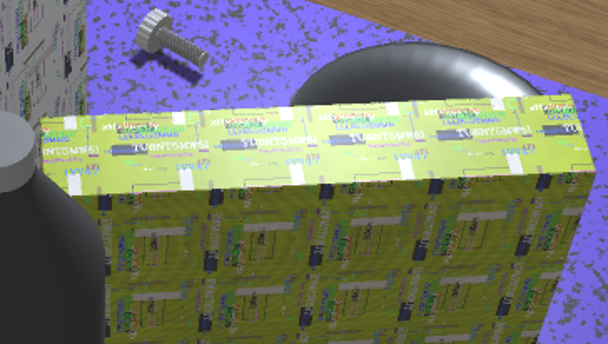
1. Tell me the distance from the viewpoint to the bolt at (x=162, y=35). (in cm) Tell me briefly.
Looking through the camera, the bolt at (x=162, y=35) is about 112.5 centimeters away.
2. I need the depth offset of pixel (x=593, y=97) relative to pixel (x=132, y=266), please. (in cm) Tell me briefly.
Relative to the camera, pixel (x=593, y=97) is deeper than pixel (x=132, y=266) by 28.3 centimeters.
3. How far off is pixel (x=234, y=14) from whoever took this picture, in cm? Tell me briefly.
Looking through the camera, pixel (x=234, y=14) is about 117.1 centimeters away.
